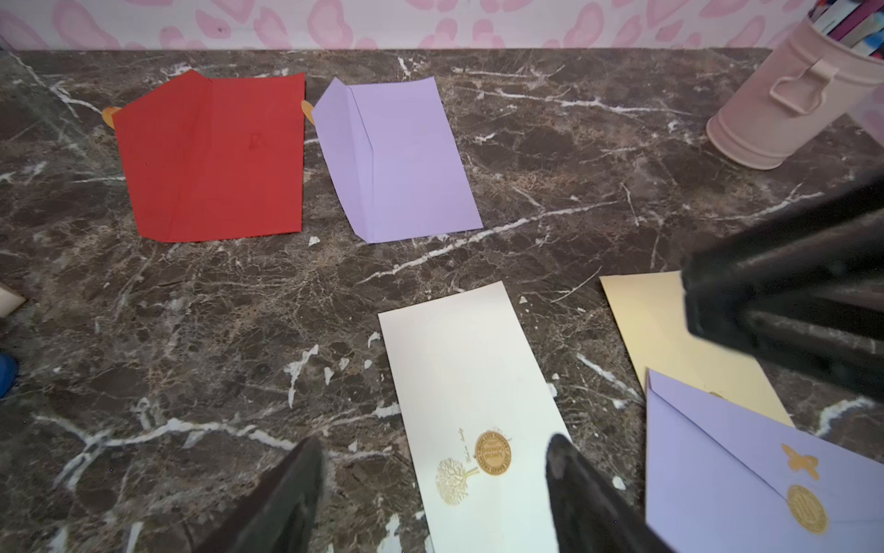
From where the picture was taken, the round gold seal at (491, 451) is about 211mm away.
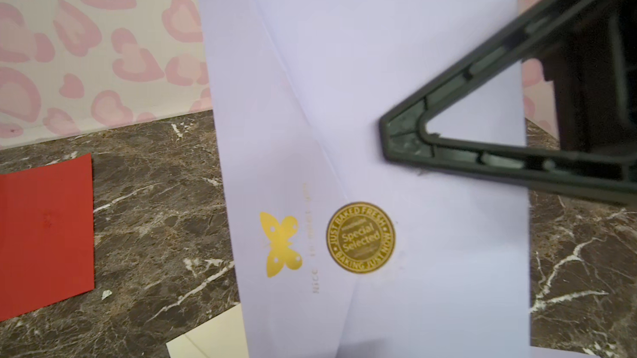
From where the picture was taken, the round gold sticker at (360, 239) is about 102mm away.
